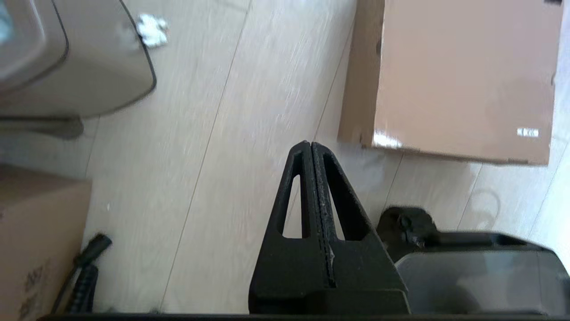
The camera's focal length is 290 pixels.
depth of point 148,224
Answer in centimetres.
59.4
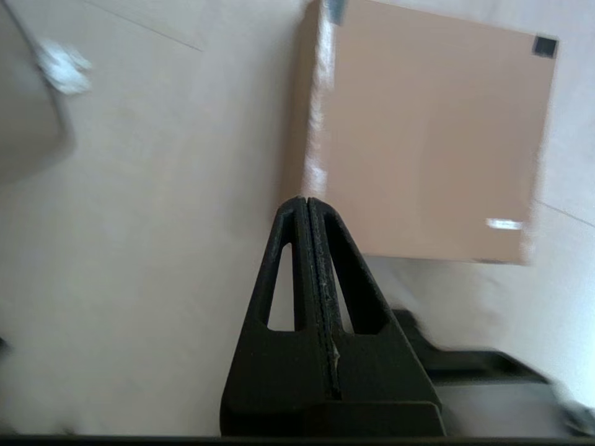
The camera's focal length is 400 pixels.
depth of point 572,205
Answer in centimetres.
73.7
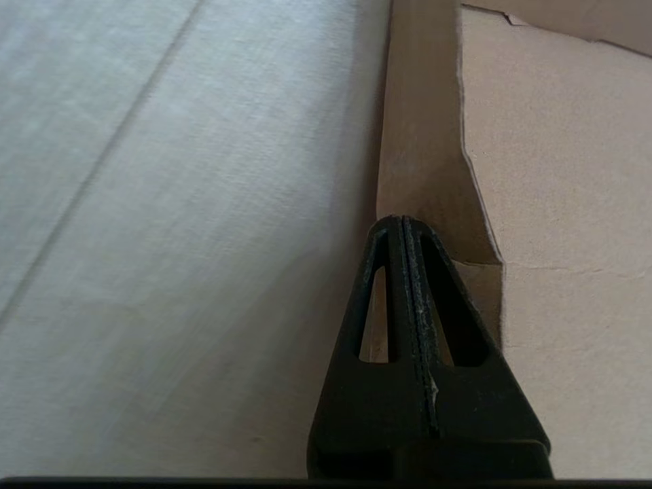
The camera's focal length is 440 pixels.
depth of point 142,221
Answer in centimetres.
16.2
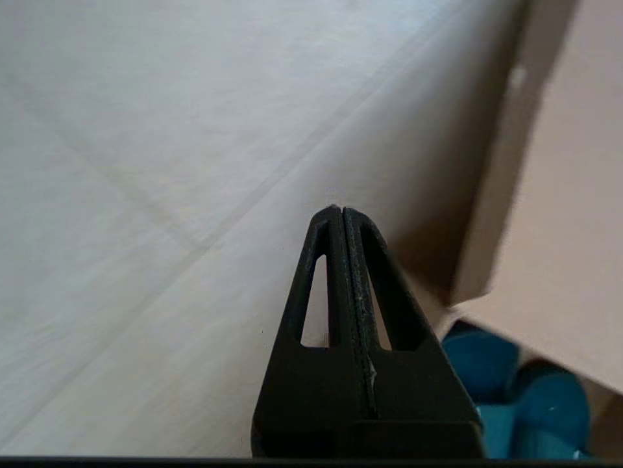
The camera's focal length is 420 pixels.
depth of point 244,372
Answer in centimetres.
37.3
